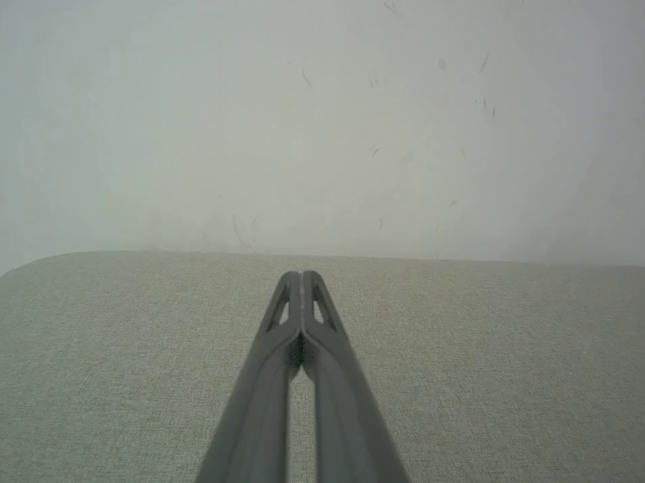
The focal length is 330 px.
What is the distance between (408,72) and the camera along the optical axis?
1.559ft

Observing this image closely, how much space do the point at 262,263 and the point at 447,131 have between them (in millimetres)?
360

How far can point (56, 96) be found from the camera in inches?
17.84

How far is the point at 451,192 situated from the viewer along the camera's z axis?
0.583m

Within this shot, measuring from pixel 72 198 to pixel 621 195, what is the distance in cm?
99.0

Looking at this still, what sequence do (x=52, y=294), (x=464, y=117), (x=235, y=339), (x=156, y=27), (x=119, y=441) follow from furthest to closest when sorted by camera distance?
(x=464, y=117)
(x=156, y=27)
(x=52, y=294)
(x=235, y=339)
(x=119, y=441)

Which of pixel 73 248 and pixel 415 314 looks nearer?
pixel 415 314

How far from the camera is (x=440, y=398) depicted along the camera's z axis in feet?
0.790

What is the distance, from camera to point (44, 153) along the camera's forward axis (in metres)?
0.494

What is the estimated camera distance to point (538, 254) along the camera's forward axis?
66.1cm

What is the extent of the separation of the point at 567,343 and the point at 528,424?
10.2 cm

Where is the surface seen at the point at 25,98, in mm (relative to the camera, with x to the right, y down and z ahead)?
(-439, -211, 450)

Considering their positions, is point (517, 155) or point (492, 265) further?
point (517, 155)

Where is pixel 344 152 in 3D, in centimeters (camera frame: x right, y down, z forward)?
(3.4, -14.5, 53.3)

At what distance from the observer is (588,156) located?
1.864 feet

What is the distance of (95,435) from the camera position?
8.45 inches

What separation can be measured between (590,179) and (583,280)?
0.319m

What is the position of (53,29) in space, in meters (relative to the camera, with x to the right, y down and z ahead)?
(-0.366, -0.290, 0.410)

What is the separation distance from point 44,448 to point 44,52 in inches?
19.69

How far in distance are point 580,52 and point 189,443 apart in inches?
26.86

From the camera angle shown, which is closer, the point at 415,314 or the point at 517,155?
the point at 415,314

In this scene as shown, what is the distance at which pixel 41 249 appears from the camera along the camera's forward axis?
0.581 meters

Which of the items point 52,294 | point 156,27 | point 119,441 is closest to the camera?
point 119,441
